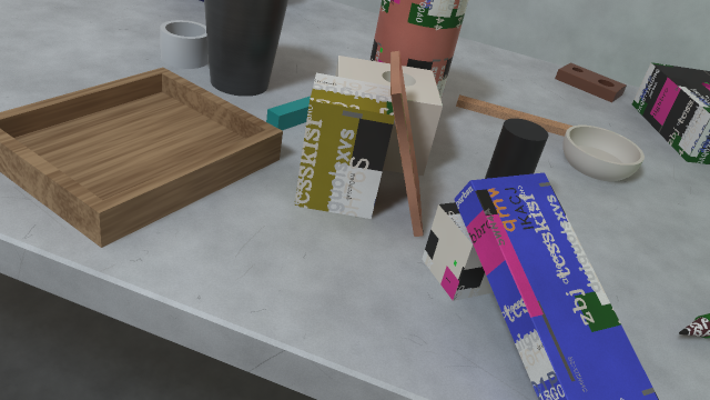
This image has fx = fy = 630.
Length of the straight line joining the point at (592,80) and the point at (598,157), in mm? 167
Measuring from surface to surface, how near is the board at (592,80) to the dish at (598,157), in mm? 128
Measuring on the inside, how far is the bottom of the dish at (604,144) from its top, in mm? 17
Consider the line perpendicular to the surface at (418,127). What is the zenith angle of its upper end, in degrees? 90
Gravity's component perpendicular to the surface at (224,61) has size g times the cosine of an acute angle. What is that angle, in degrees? 83
